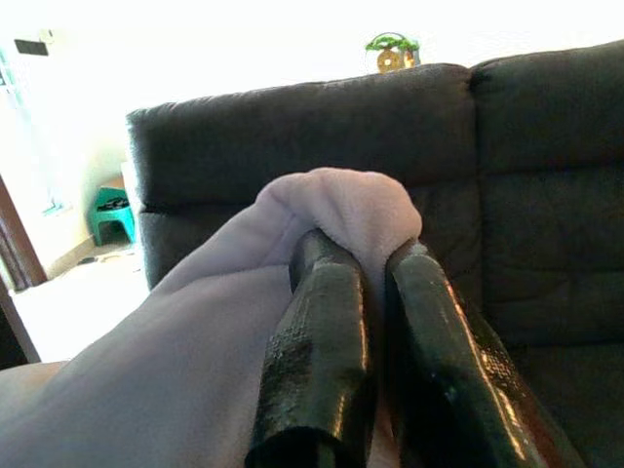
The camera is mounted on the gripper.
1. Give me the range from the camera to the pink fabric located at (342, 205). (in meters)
0.089 meters
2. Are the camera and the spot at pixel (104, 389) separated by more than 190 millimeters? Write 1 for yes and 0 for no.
0
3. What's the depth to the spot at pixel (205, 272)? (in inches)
4.4 inches
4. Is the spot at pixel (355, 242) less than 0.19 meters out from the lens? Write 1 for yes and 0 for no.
1
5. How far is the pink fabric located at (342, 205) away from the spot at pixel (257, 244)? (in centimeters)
2.9 centimeters
